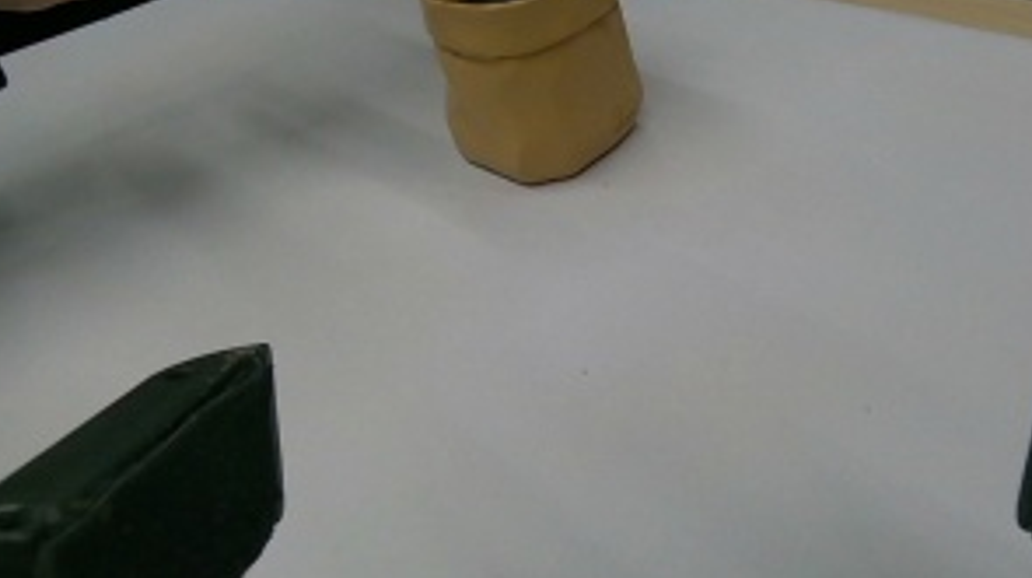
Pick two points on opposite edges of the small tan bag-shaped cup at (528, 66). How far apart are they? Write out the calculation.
Actual size ≈ 7.4 cm
Edge pixels: (451, 84), (628, 43)
Apparent size = √((628 - 451)² + (84 - 43)²) = 182 px
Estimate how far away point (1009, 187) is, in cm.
27.4
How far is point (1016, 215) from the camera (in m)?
0.26
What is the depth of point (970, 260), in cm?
24.9
